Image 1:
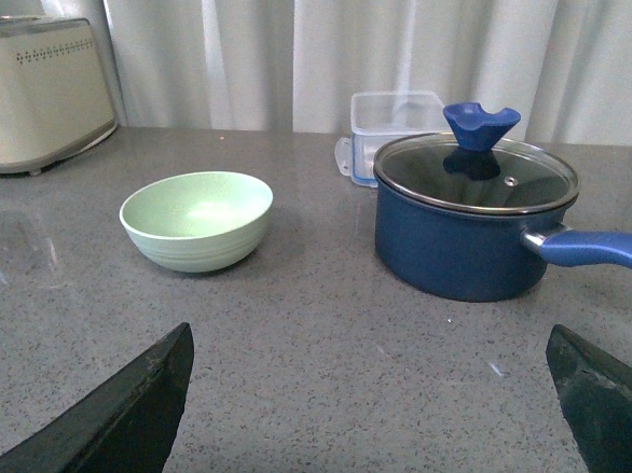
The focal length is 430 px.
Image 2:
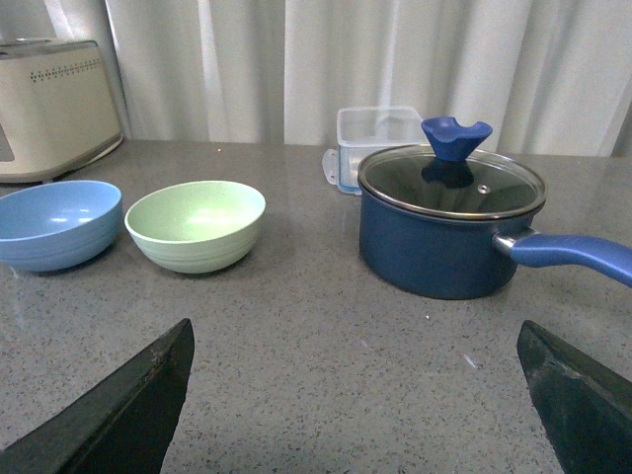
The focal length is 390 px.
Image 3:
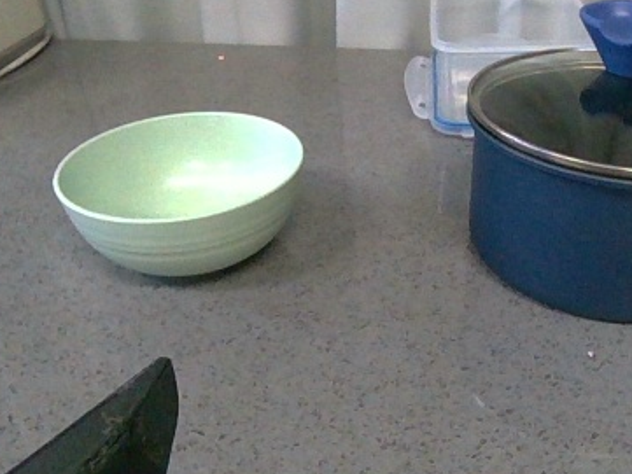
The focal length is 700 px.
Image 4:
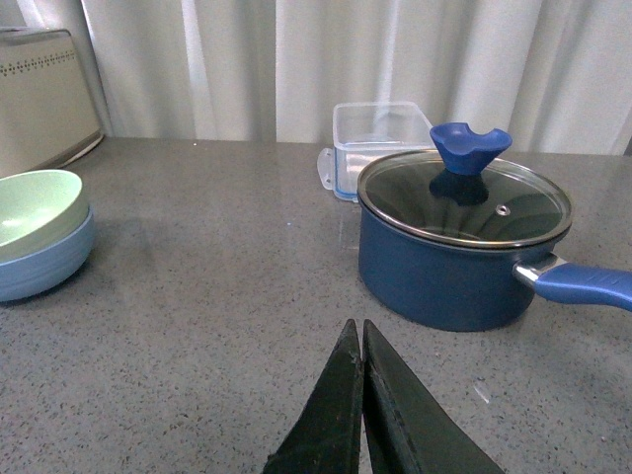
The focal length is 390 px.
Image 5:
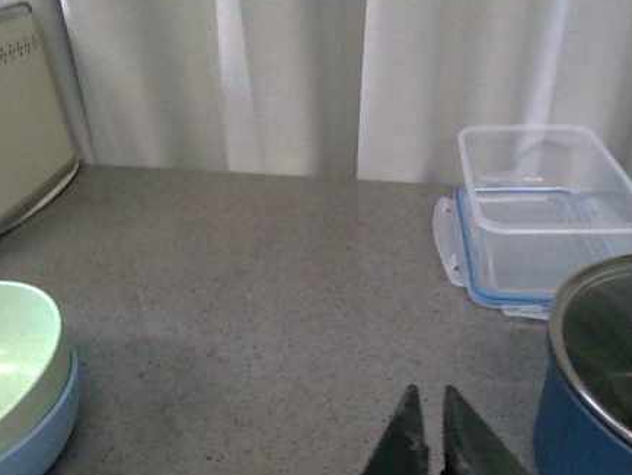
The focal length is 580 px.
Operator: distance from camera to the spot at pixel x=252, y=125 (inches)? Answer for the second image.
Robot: 29.4
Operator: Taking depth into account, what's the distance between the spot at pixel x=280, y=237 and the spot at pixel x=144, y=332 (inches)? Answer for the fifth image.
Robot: 6.5
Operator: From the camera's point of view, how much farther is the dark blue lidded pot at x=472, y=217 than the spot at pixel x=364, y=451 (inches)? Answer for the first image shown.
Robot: 2.5
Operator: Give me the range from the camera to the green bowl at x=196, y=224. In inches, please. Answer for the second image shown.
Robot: 17.4
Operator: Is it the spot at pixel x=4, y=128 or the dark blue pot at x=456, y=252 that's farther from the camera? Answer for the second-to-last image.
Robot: spot at pixel x=4, y=128
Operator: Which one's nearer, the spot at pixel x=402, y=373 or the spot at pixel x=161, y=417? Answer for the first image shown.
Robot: spot at pixel x=161, y=417
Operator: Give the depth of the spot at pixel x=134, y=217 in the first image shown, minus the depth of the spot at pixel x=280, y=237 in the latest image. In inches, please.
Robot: -6.4
